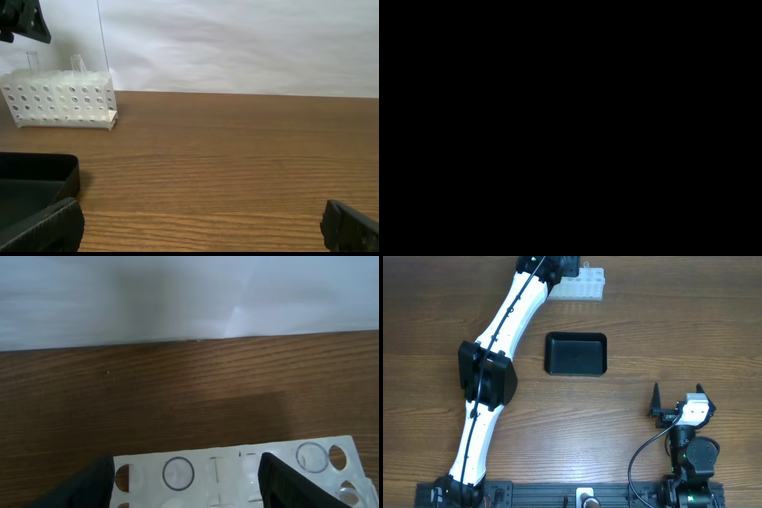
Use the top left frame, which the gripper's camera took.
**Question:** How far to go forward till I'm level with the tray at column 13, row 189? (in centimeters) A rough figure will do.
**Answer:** It's 18 centimeters.

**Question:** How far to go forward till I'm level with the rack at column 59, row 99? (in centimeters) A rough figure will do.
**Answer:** It's 34 centimeters.

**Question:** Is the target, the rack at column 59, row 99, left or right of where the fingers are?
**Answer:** That's left.

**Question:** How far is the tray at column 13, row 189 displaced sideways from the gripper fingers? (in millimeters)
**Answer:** It comes to 254 millimeters to the left.

